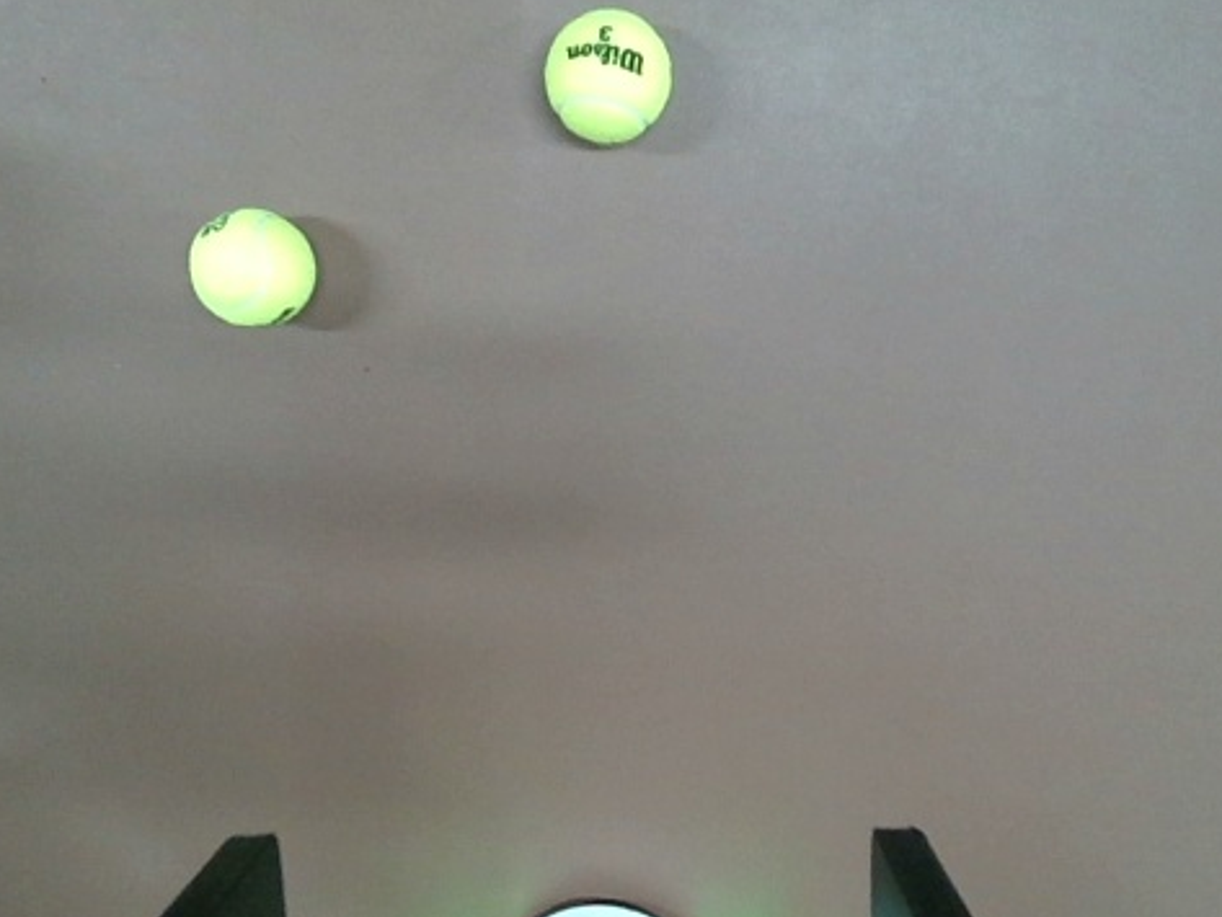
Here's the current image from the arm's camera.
Query: open gripper how much for the tennis ball at (x=605, y=60)?
Result: 6.6cm
Query: How far is the tennis ball at (x=605, y=60) from me, looking through this camera?
Result: 51.5cm
